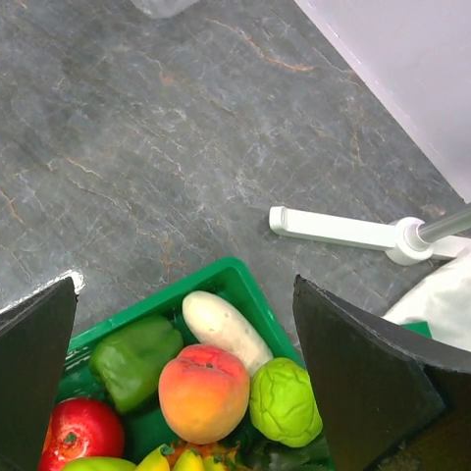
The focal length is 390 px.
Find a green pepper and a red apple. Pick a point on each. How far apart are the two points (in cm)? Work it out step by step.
Green pepper: at (128, 360), depth ≈ 33.8 cm
Red apple: at (84, 426), depth ≈ 31.7 cm
Gap in the image plane ≈ 5.8 cm
Depth gap = 33.8 − 31.7 = 2.1 cm
Total distance = √(gap in the image plane² + depth gap²) = √(5.8² + 2.1²) = 6.2 cm
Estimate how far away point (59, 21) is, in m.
0.529
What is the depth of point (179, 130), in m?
0.501
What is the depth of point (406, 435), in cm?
7.3
